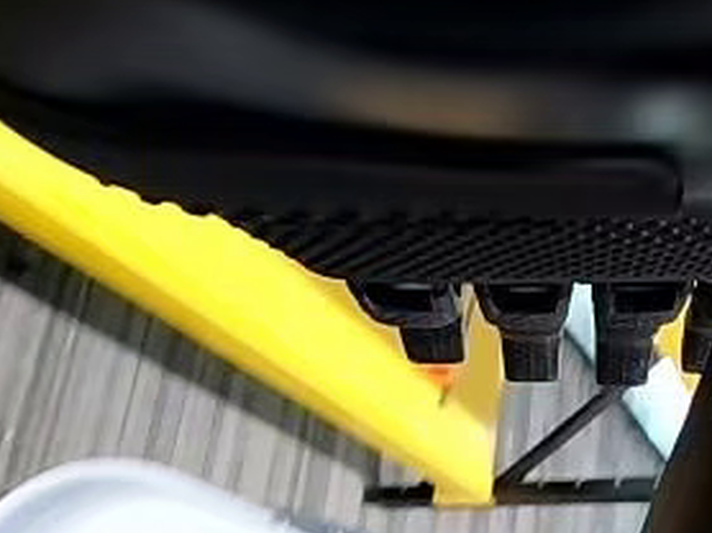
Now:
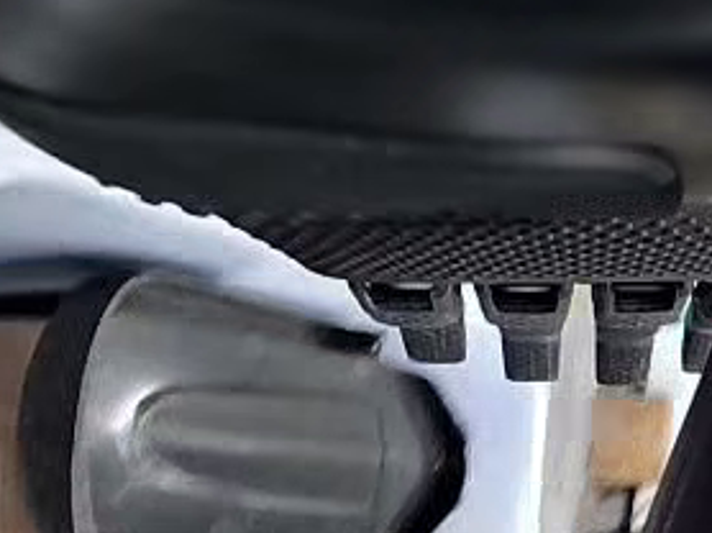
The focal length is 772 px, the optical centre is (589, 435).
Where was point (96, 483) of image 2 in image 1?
out of view
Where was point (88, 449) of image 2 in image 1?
out of view
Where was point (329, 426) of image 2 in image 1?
out of view
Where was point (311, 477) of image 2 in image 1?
out of view
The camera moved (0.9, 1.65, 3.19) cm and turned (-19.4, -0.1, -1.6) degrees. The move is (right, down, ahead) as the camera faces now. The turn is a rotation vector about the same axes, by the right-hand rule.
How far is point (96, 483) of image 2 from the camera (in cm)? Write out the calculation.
Match in image 1: out of view, so can't triangulate
Depth ≈ 27.7 cm
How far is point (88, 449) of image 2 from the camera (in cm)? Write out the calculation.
Match in image 1: out of view, so can't triangulate
Depth ≈ 27.4 cm
